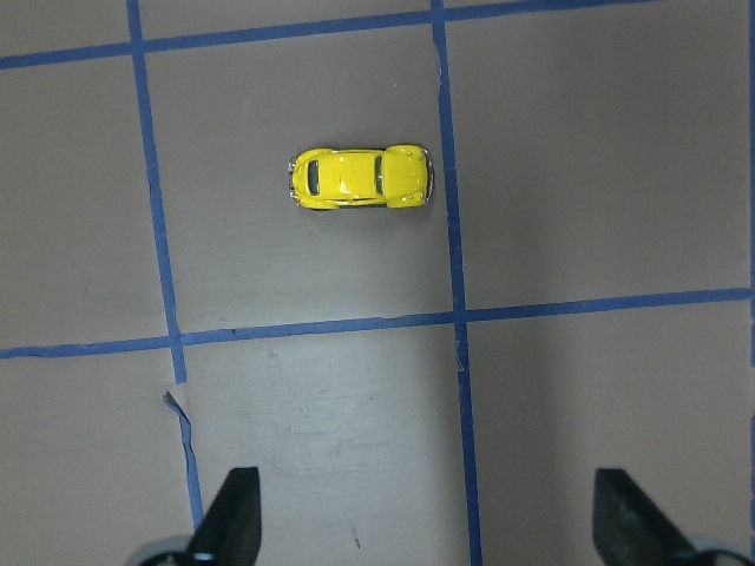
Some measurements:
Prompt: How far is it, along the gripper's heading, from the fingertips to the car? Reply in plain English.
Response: 270 millimetres more.

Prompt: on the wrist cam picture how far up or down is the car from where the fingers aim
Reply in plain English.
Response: Go 110 millimetres up.

